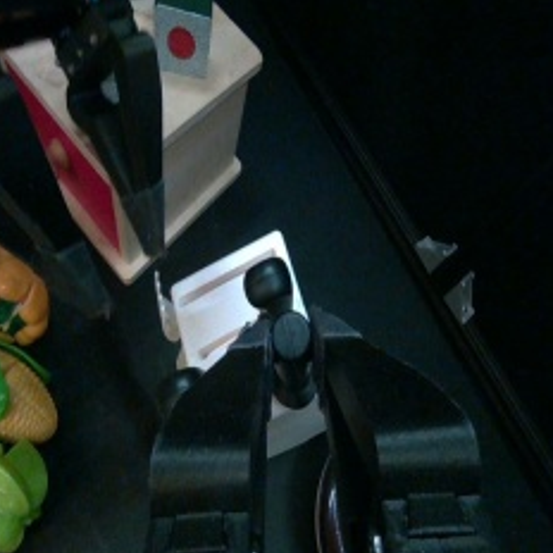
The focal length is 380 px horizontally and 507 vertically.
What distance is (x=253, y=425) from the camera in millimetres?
78

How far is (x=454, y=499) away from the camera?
7.1 centimetres

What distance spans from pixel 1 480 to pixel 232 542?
0.815 ft

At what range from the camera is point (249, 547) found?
67mm

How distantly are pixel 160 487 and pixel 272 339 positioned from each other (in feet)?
0.20

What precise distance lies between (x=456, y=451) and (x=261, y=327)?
67 millimetres

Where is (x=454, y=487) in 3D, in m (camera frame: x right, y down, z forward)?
(0.034, 0.030, 0.071)

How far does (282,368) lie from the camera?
0.13 m

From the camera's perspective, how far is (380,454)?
71 mm

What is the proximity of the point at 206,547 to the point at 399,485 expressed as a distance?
0.04 metres

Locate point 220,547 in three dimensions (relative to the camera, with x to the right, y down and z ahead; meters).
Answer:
(-0.010, 0.037, 0.067)

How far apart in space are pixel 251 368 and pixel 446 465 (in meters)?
0.05

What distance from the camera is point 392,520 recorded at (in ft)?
0.23

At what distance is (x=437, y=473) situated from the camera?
71 mm

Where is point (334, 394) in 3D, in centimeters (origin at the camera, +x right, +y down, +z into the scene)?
(1.6, 2.4, 9.9)

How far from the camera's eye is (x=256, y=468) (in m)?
0.08

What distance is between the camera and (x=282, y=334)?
12.6cm

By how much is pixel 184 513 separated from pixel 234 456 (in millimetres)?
12
